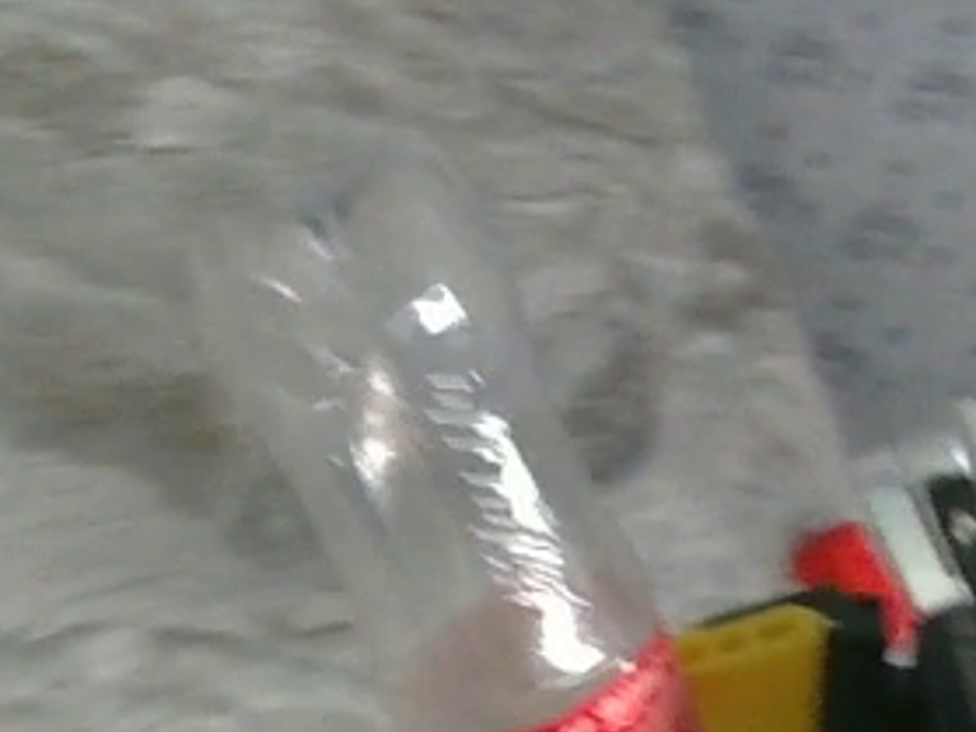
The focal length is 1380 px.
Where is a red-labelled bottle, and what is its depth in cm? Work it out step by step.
Pixel: (467, 523)
Opposite edges: (380, 674), (637, 561)
Apparent size = √((637 − 380)² + (674 − 561)²) = 281 px
Physical size ≈ 6.0 cm
Distance from the camera = focal length × physical size / apparent size = 1380 × 6.0 / 281 = 29.5 cm
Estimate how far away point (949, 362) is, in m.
0.798
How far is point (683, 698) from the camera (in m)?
0.307
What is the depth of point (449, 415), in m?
0.273
